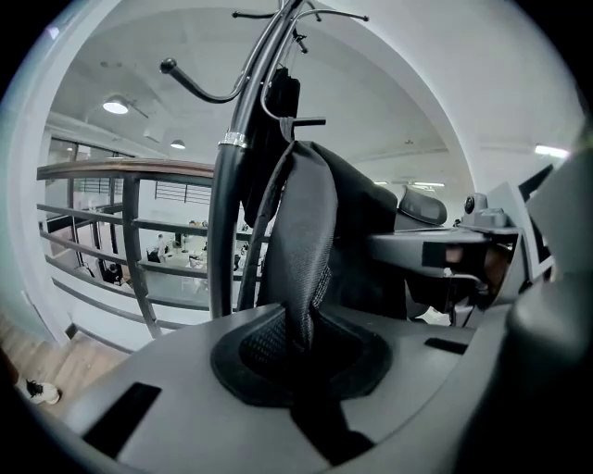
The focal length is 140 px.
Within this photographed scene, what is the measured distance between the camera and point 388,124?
2477mm

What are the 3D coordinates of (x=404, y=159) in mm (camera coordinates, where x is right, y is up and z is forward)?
(3506, 2396, 3506)

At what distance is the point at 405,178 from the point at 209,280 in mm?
6703

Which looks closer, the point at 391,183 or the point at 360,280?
the point at 360,280

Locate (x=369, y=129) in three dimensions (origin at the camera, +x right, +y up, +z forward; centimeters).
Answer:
(193.9, 275.8, 290.6)

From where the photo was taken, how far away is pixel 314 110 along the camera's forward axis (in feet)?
9.089

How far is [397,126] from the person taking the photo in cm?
242.0

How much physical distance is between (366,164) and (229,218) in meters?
5.973

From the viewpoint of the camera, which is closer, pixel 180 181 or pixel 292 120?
pixel 292 120

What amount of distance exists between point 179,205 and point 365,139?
6.819 m

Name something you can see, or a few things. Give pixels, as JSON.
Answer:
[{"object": "mesh fabric", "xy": [304, 251]}]

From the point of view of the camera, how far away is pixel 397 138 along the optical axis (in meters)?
2.803

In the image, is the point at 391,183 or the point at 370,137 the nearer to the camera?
the point at 370,137

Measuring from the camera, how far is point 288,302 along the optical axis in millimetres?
96

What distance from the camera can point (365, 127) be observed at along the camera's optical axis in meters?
2.880

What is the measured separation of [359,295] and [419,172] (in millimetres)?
6127

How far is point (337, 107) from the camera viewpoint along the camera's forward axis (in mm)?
2506

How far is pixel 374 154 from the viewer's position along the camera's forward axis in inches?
152.93
